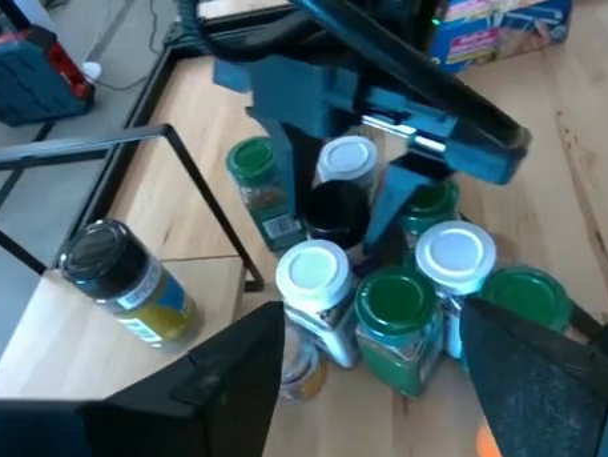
In the camera image, which one lacks the other on its left side: the white-capped jar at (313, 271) or the black cap at (105, 259)? the black cap
Drawing a vertical divider line midway between the black cap at (105, 259) and the white-capped jar, which side of it is the black cap at (105, 259) on, right or left? left
